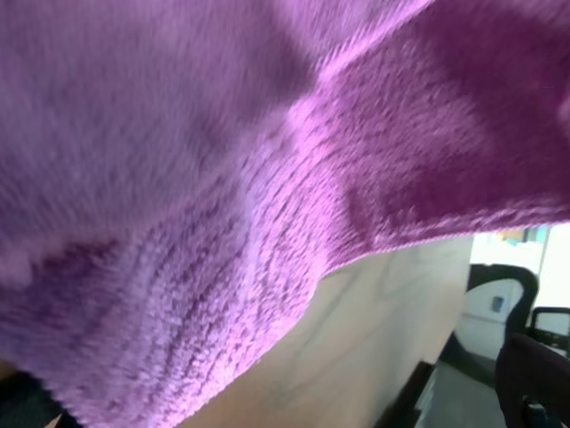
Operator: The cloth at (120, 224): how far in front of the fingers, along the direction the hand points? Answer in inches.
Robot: About 0.3 inches, forward only.
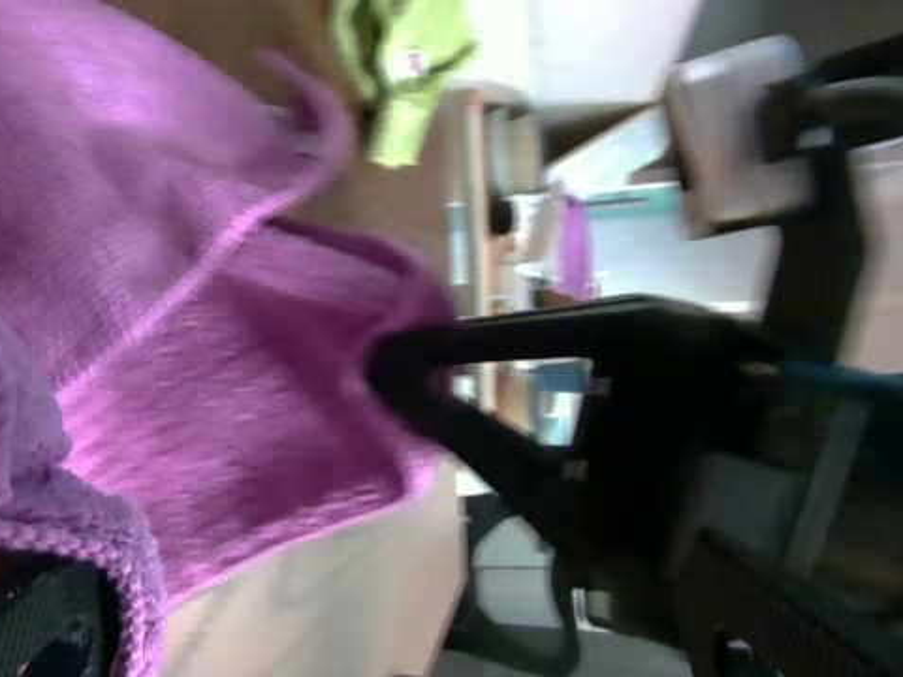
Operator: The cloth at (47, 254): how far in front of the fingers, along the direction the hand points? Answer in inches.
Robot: About 2.3 inches, forward only.
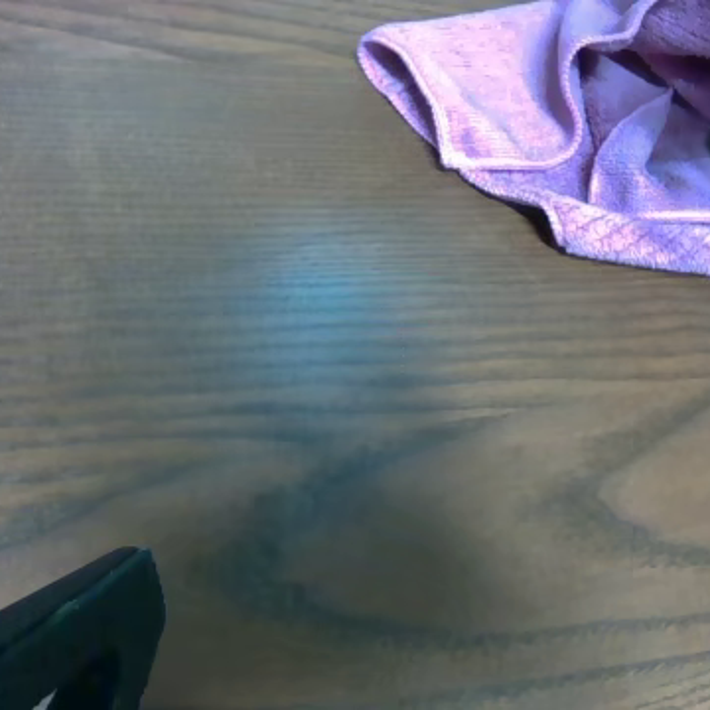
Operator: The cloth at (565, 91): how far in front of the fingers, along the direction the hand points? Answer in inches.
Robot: About 9.8 inches, forward only.
